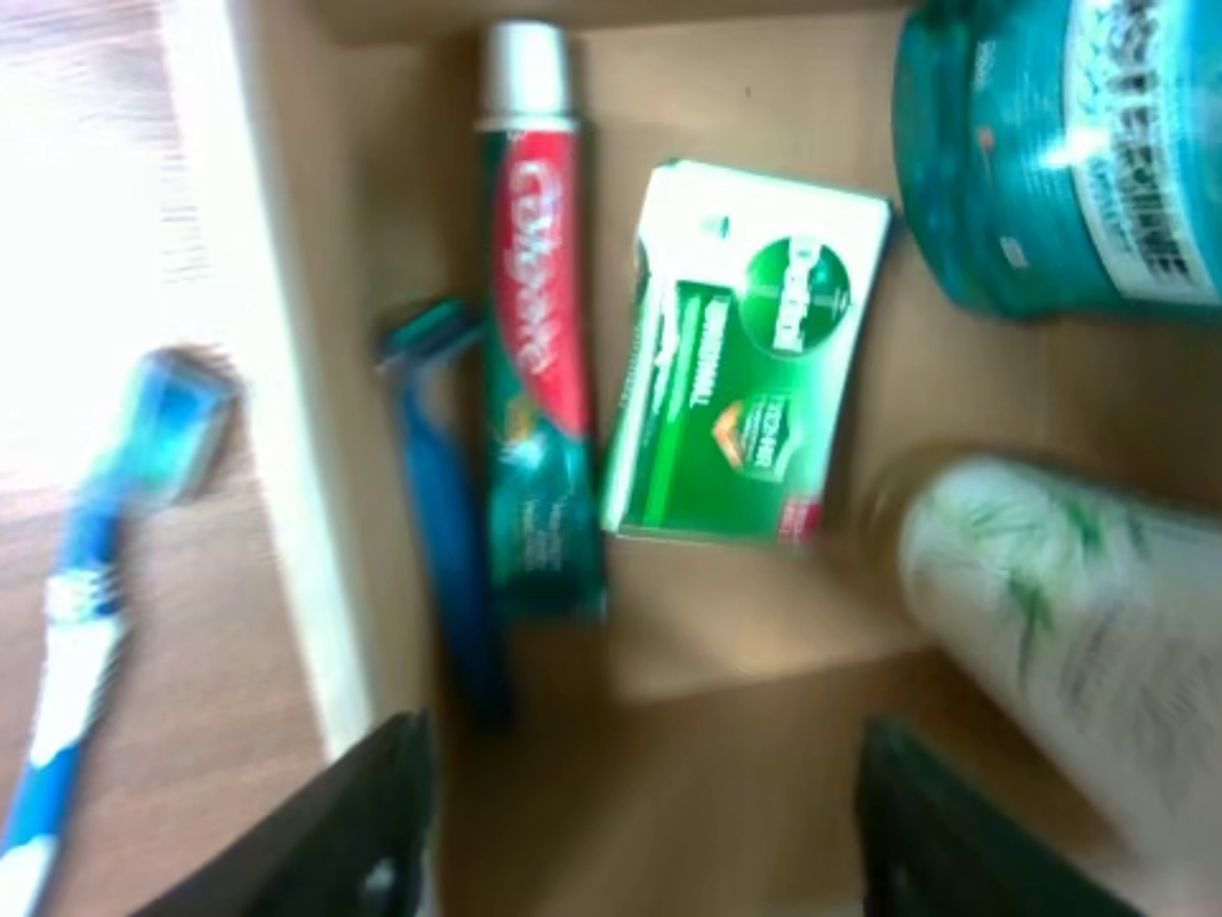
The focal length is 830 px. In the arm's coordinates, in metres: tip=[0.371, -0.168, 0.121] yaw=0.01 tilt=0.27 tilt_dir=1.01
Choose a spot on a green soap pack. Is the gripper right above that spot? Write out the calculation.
Green soap pack: pixel (759, 245)
Where the gripper would land: (580, 491)
Error right in the picture ≈ 0.041 m
Error up in the picture ≈ 0.060 m
Picture right, in the arm's axes = (cos(yaw), sin(yaw)) = (cos(0.01), sin(0.01)) = (1.000, 0.010)
Picture up, in the arm's axes = (-sin(yaw), cos(yaw)) = (-0.010, 1.000)
Move = error right × picture right + error up × picture up = 0.041 × (1.000, 0.010) + 0.060 × (-0.010, 1.000) = (0.040, 0.060) m
Target = tip + move = (0.371, -0.168) + (0.040, 0.060) = (0.411, -0.108) m
Distance to move = √(0.040² + 0.060²) = 0.072 m
Lined up (within 0.02 m)? 0.072 ≥ 0.02, so no
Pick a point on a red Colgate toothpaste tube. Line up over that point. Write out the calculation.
Red Colgate toothpaste tube: pixel (538, 406)
Where the gripper would land: (580, 491)
Error right in the picture ≈ -0.010 m
Error up in the picture ≈ 0.021 m
Picture right, in the arm's axes = (cos(yaw), sin(yaw)) = (cos(0.01), sin(0.01)) = (1.000, 0.010)
Picture up, in the arm's axes = (-sin(yaw), cos(yaw)) = (-0.010, 1.000)
Move = error right × picture right + error up × picture up = -0.010 × (1.000, 0.010) + 0.021 × (-0.010, 1.000) = (-0.010, 0.021) m
Target = tip + move = (0.371, -0.168) + (-0.010, 0.021) = (0.361, -0.147) m
Distance to move = √((-0.010)² + 0.021²) = 0.023 m
Lined up already (within 0.02 m)? 0.023 ≥ 0.02, so no
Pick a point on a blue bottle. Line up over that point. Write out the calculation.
Blue bottle: pixel (1185, 156)
Where the gripper would land: (580, 491)
Error right in the picture ≈ 0.089 m
Error up in the picture ≈ 0.072 m
Picture right, in the arm's axes = (cos(yaw), sin(yaw)) = (cos(0.01), sin(0.01)) = (1.000, 0.010)
Picture up, in the arm's axes = (-sin(yaw), cos(yaw)) = (-0.010, 1.000)
Move = error right × picture right + error up × picture up = 0.089 × (1.000, 0.010) + 0.072 × (-0.010, 1.000) = (0.088, 0.073) m
Target = tip + move = (0.371, -0.168) + (0.088, 0.073) = (0.459, -0.095) m
Distance to move = √(0.088² + 0.073²) = 0.114 m
Lined up already (within 0.02 m)? 0.114 ≥ 0.02, so no
